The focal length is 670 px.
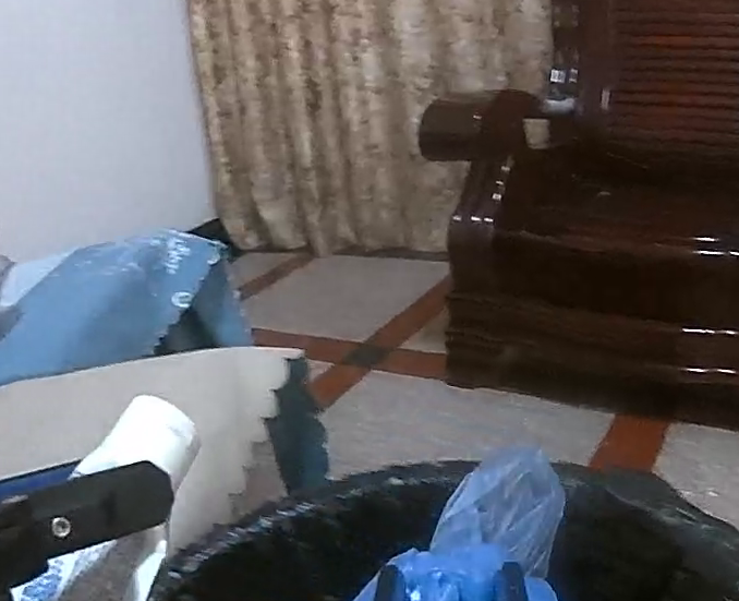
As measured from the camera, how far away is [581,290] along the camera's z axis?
123.6cm

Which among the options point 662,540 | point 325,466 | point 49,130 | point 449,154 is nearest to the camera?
point 662,540

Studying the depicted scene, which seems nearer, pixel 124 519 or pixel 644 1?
pixel 124 519

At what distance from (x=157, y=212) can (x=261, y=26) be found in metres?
0.823

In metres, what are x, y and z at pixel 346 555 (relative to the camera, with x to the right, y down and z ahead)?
(-0.014, 0.136, 0.342)

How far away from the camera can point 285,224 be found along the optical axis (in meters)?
2.691

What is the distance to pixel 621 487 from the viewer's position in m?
0.302

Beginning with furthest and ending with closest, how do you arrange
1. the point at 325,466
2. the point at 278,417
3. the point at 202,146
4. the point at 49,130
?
the point at 202,146, the point at 49,130, the point at 325,466, the point at 278,417

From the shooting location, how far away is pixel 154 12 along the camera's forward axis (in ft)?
8.068

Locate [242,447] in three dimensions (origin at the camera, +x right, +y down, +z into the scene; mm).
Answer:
(-103, 115, 523)

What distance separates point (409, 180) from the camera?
2.358m

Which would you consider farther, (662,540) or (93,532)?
(662,540)

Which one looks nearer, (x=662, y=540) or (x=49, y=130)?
(x=662, y=540)

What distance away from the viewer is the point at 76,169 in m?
2.238

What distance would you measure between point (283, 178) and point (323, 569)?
239.4 cm

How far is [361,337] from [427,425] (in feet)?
1.683

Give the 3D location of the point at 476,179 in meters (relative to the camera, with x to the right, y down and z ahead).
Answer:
(0.220, -0.258, 1.391)

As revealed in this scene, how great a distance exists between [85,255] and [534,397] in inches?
37.40

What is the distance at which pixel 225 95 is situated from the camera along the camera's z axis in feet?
8.706

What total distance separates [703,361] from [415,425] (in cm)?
59.4

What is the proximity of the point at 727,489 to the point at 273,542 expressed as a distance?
37.32 inches

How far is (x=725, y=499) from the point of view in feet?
3.174

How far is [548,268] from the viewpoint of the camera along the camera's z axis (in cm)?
125.9
